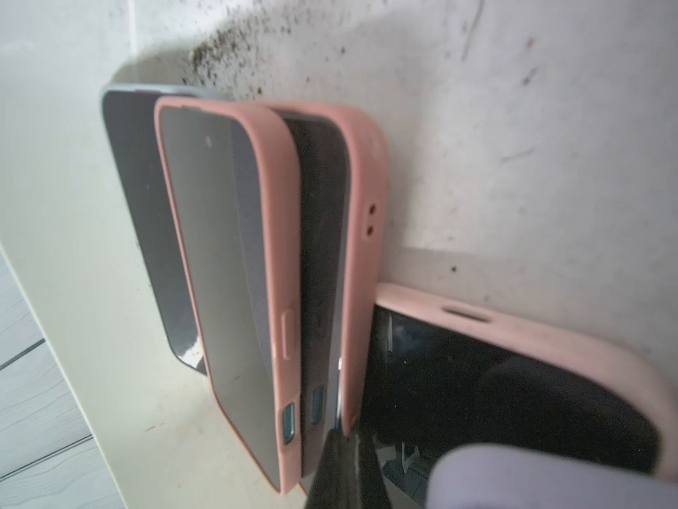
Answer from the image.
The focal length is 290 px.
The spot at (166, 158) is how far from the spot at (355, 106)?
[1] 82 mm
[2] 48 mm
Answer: [1]
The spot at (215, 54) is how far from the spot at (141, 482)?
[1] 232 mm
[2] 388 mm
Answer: [1]
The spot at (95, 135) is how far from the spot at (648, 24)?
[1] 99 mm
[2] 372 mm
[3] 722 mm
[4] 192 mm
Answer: [4]
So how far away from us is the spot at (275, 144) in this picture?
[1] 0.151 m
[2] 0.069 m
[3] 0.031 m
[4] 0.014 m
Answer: [2]
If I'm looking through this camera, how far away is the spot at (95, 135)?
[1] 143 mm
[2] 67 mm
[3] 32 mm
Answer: [1]
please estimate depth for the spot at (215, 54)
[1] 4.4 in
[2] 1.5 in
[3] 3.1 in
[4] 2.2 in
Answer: [1]
